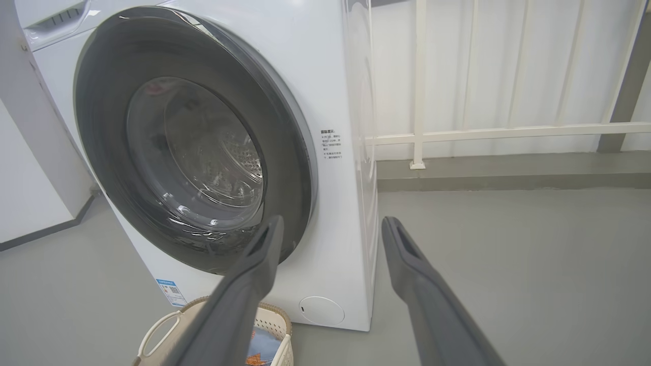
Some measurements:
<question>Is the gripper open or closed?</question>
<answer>It is open.</answer>
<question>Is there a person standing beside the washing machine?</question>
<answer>No, nobody is there.</answer>
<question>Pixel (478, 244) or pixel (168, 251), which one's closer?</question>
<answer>Pixel (168, 251).</answer>
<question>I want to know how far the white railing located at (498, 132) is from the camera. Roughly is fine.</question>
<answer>It's about 103 cm away.</answer>
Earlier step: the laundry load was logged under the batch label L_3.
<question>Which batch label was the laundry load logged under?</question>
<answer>The laundry load was logged under batch label L_3.</answer>
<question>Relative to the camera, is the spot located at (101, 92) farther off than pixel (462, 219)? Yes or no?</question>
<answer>No.</answer>
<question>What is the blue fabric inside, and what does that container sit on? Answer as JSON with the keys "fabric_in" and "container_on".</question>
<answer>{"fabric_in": "basket", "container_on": "floor"}</answer>
